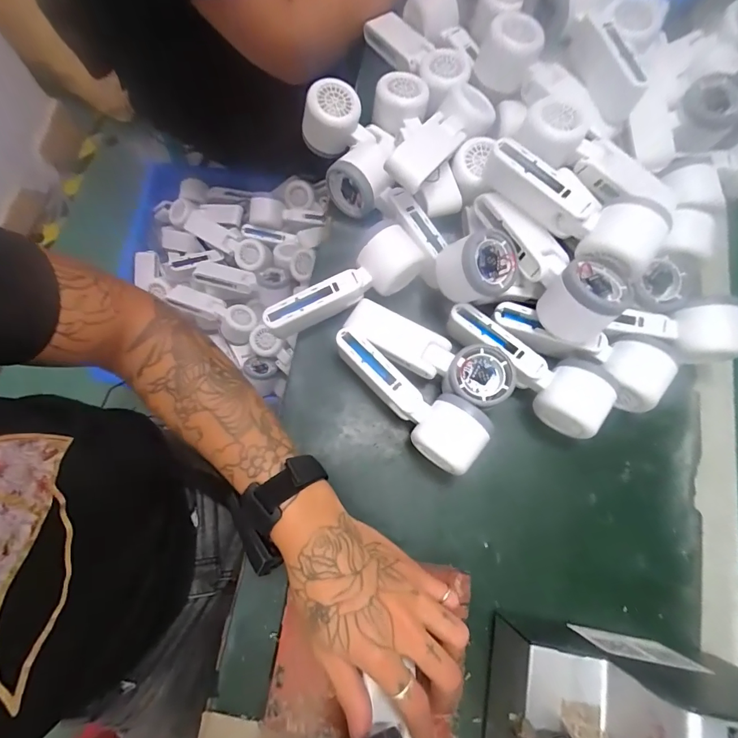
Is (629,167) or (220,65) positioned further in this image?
(220,65)

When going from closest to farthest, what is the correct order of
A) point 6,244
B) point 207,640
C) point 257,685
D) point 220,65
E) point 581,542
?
point 6,244 → point 257,685 → point 581,542 → point 207,640 → point 220,65

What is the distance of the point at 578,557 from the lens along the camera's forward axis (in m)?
0.374

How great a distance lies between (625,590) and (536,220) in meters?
0.340

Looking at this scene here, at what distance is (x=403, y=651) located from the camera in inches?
10.65

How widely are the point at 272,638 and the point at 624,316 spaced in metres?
0.427

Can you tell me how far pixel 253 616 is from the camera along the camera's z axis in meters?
0.351

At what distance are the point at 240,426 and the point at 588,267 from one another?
31.8 centimetres

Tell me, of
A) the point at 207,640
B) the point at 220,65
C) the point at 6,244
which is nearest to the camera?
the point at 6,244

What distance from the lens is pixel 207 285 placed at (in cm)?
70.1

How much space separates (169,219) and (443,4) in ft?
1.905

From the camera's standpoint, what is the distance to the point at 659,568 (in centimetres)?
36.6

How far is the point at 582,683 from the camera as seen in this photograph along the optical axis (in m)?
0.281

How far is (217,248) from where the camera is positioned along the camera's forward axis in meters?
0.717

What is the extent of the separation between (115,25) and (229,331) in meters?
0.437

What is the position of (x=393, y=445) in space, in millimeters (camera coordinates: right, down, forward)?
(23, 74, 399)

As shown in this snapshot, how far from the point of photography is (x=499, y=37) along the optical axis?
1.337 feet

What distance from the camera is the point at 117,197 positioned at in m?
1.160

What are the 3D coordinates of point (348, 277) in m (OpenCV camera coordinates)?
(-0.020, -0.086, 0.392)

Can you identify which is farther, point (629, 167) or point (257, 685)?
point (629, 167)

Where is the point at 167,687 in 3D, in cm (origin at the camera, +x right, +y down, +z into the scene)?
(-22.3, 35.2, 43.9)

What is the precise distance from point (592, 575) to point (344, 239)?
0.396 meters

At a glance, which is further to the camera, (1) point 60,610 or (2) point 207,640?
(2) point 207,640
